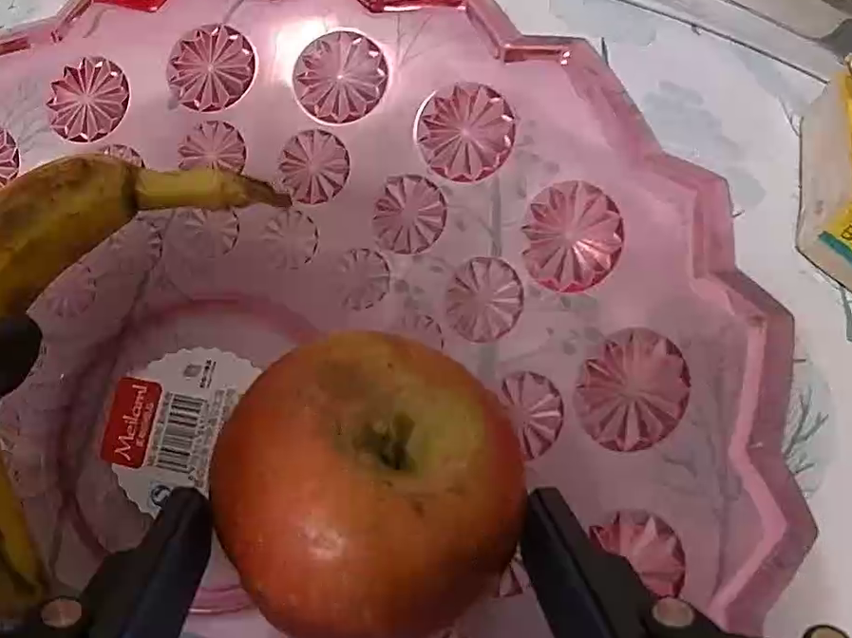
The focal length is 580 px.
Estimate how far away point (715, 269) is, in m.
0.115
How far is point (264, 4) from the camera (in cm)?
15.8
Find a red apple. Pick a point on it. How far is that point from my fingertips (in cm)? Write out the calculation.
Where the fingertips would meet: at (369, 503), depth ≈ 12.9 cm
Red apple: at (365, 468), depth ≈ 8.8 cm
Forward = object depth − fingertip depth = 8.8 − 12.9 = -4.1 cm
Right of the fingertips ≈ -0.1 cm
Down from the fingertips ≈ -1.7 cm
Straight-line distance = √(forward² + right² + down²) = √((-4.1)² + (-0.1)² + (-1.7)²) = 4.4 cm
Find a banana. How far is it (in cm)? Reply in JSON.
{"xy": [65, 206], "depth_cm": 14.3}
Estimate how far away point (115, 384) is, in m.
0.166
